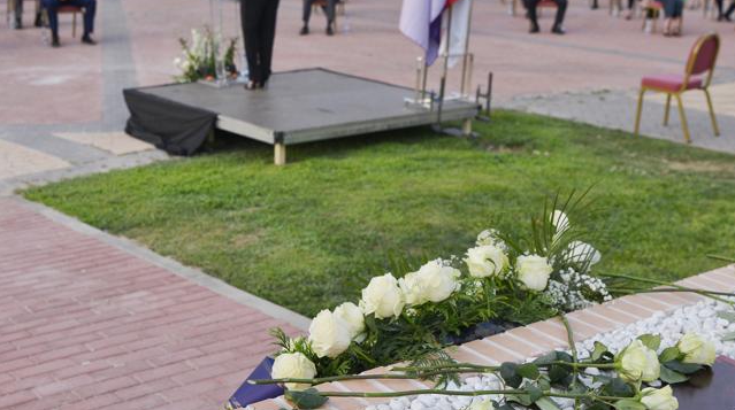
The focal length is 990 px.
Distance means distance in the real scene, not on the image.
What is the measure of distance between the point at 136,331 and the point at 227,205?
7.59ft

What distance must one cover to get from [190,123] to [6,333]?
13.3 feet

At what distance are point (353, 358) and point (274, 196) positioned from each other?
147 inches

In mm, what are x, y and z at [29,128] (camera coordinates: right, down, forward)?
(-3404, -776, 10024)

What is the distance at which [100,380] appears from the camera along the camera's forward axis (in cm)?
451

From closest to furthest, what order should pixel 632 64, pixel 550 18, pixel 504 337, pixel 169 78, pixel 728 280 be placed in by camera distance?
pixel 504 337 < pixel 728 280 < pixel 169 78 < pixel 632 64 < pixel 550 18

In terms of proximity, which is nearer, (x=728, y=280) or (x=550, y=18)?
(x=728, y=280)

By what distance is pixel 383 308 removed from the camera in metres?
3.75

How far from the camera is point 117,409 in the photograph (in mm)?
4230

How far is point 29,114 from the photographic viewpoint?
10740mm

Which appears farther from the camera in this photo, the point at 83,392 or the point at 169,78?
the point at 169,78

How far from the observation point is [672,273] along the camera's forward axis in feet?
19.2

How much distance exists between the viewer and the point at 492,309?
4.24 meters

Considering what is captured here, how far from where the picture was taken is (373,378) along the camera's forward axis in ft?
12.2

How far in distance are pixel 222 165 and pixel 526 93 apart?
514cm

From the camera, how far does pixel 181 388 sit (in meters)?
4.43

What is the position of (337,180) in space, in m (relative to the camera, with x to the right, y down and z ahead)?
(-0.24, -0.19, 7.94)

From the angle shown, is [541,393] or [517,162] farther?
[517,162]

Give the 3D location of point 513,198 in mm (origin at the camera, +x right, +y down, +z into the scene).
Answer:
(1091, -51, 7366)

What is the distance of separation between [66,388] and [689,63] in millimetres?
7116

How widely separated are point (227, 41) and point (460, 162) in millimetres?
3564

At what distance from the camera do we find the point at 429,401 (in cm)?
358

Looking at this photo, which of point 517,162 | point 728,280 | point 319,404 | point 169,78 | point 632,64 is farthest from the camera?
point 632,64
